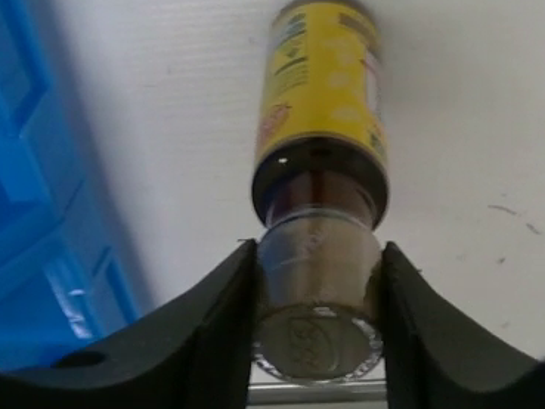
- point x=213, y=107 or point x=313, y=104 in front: point x=313, y=104
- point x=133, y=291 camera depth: 13.4 inches
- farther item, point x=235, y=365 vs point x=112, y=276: point x=112, y=276
